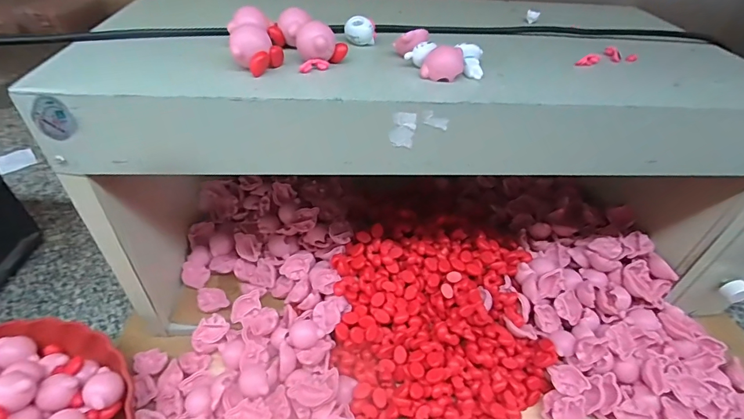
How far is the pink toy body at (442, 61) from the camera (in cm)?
28.7
